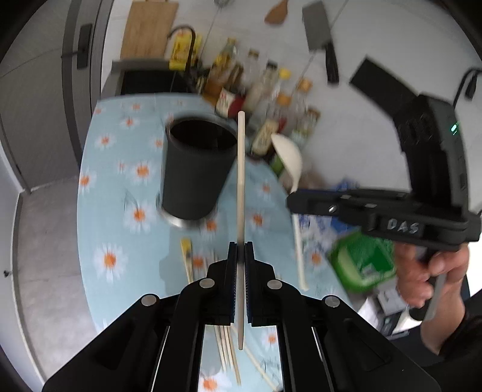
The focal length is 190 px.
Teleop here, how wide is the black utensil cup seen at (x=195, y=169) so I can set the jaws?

~9.2 centimetres

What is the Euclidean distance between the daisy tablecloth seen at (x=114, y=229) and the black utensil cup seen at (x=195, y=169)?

~18.9 centimetres

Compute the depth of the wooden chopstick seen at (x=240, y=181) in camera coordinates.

~14.7 centimetres

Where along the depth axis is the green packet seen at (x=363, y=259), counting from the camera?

~32.5 centimetres

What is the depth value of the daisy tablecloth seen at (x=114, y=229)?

~26.1 centimetres

